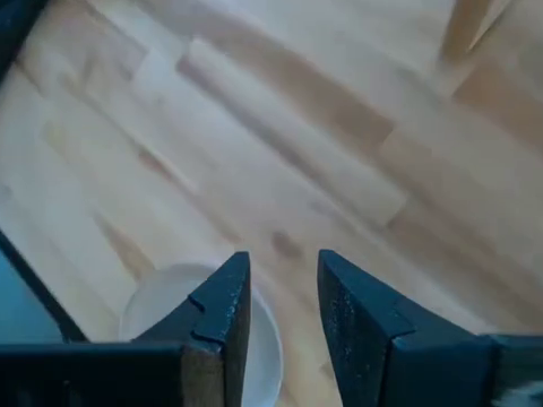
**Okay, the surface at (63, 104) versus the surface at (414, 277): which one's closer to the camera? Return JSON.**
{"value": "surface at (414, 277)"}

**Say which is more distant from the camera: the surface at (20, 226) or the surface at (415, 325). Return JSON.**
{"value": "surface at (20, 226)"}

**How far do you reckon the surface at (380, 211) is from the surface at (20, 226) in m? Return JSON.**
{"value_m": 0.452}

